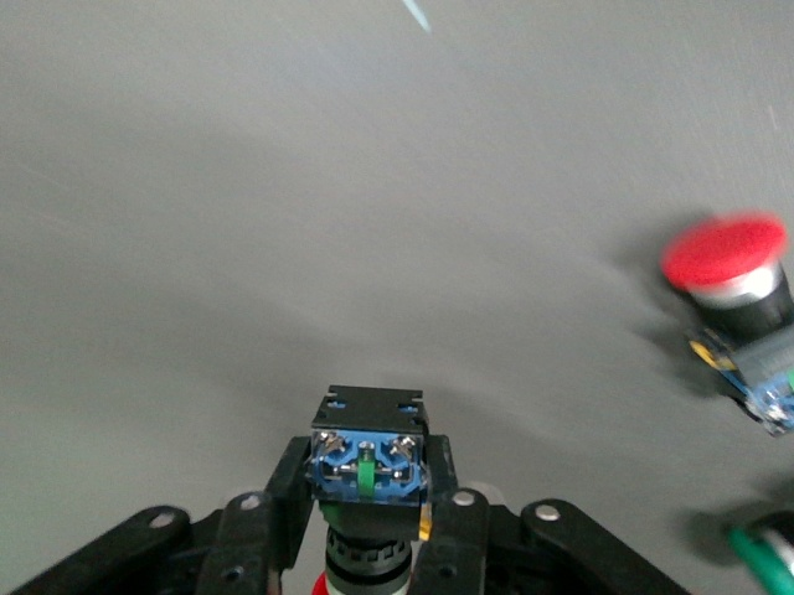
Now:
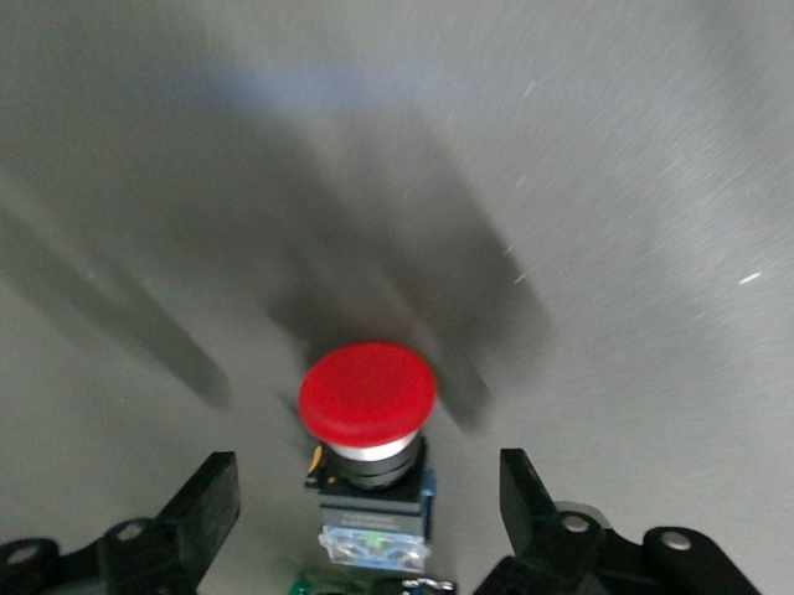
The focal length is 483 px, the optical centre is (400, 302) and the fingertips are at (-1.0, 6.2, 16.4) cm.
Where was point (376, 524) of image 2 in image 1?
[791, 358]
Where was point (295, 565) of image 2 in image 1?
[713, 517]
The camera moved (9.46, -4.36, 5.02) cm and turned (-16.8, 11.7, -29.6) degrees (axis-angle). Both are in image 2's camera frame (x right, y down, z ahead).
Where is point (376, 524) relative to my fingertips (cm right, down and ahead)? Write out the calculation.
In image 1: (791, 358)
Lens distortion: small
Corrected for the turn = (791, 358) rotated by (16.8, -11.7, 29.6) degrees = (610, 359)
Parallax in x = 610 - 376 = 234 px
Pixels from centre = 610 - 400 = 210 px
Depth = (focal length · move right - pixels from centre · move ahead) / parallax = (483 · 9.46 - 210 · 5.02) / 234 = (4569.18 - 1054.2) / 234 = 3514.98 / 234 = 15.0 cm
Right of the camera = (x - centre x) · depth / focal length = (376 - 400) · 15.0 / 483 = -0.7 cm
Down from the camera = (y - centre y) · depth / focal length = (524 - 302) · 15.0 / 483 = 6.9 cm
Offset = (right, down, depth) - fingertips = (-0.7, 6.9, 15.0) - (-1.0, 6.2, 16.4) = (0.3, 0.7, -1.4) cm
Between the fingers? yes
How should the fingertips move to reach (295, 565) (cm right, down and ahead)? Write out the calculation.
In image 1: (713, 517)
Lens distortion: small
Corrected for the turn = (713, 517) rotated by (16.8, -11.7, 29.6) degrees = (482, 437)
Parallax in x = 482 - 295 = 187 px
Pixels from centre = 482 - 400 = 82 px
Depth = (focal length · move right - pixels from centre · move ahead) / parallax = (483 · 9.46 - 82 · 5.02) / 187 = (4569.18 - 411.64) / 187 = 4157.54 / 187 = 22.2 cm
Right of the camera = (x - centre x) · depth / focal length = (295 - 400) · 22.2 / 483 = -4.8 cm
Down from the camera = (y - centre y) · depth / focal length = (565 - 302) · 22.2 / 483 = 12.1 cm
Offset = (right, down, depth) - fingertips = (-4.8, 12.1, 22.2) - (-1.0, 6.2, 16.4) = (-3.8, 5.9, 5.8) cm
Between the fingers? no
